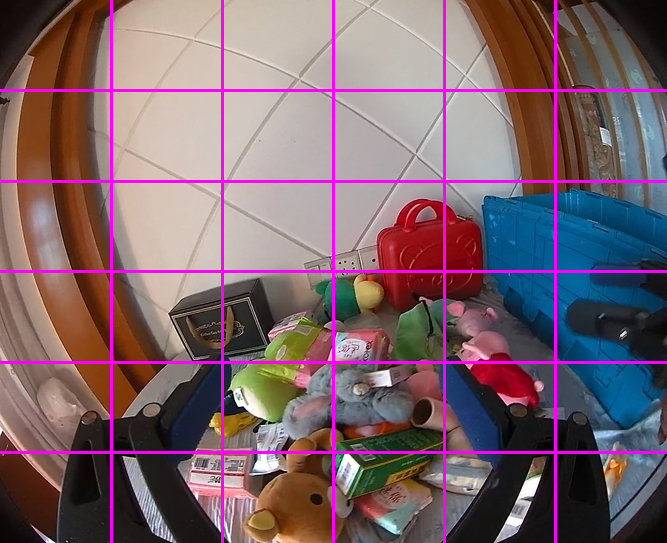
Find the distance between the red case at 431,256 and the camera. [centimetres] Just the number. 62.3
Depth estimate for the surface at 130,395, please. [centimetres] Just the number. 66.2
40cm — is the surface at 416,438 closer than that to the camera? yes
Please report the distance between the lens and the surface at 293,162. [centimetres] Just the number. 65.5
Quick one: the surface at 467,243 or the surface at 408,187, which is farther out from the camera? surface at 408,187
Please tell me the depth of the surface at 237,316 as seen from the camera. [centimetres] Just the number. 64.7
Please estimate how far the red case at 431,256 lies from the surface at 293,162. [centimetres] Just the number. 45.2
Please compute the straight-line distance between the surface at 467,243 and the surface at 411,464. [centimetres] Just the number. 55.2
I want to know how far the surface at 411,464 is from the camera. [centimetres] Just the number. 25.4
